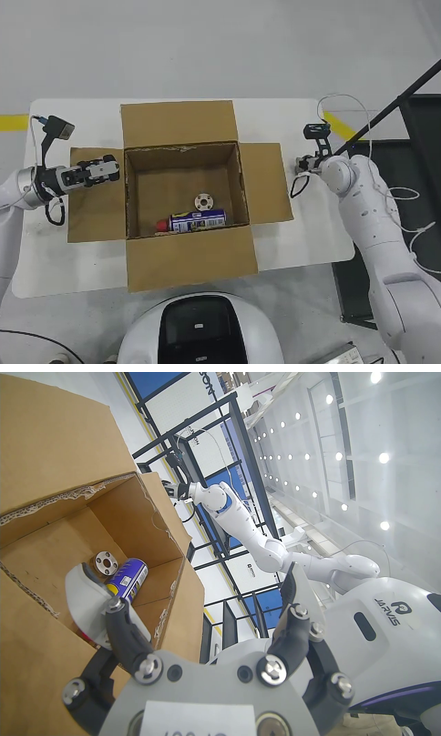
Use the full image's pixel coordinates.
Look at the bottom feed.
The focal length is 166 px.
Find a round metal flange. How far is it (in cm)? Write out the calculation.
Location: (99, 566)
Edges: (97, 554), (114, 573)
Apparent size = √((114 − 97)² + (573 − 554)²) = 25 px
Real size ≈ 5.3 cm
Depth = focal length × real size / apparent size = 166 × 5.3 / 25 = 35.2 cm
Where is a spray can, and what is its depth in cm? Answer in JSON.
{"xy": [128, 578], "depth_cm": 34.5}
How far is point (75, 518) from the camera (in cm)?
33.4
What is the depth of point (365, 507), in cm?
401.4
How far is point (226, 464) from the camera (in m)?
2.707
